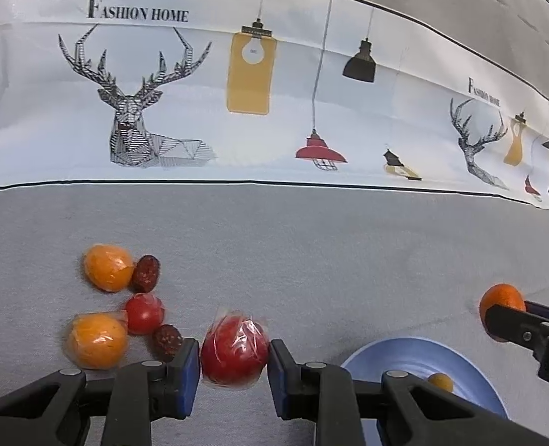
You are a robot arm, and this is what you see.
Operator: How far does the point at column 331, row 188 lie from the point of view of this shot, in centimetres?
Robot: 46.5 cm or so.
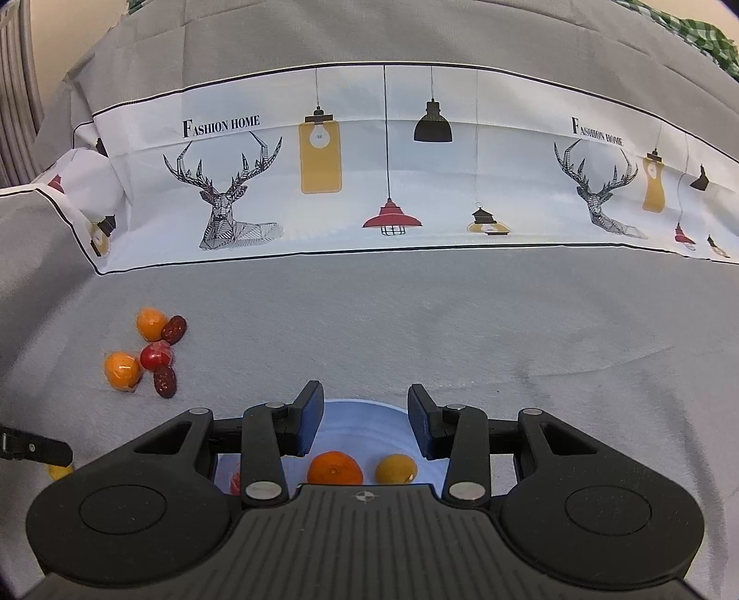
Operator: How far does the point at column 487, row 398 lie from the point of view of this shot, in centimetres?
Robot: 27.0 cm or so.
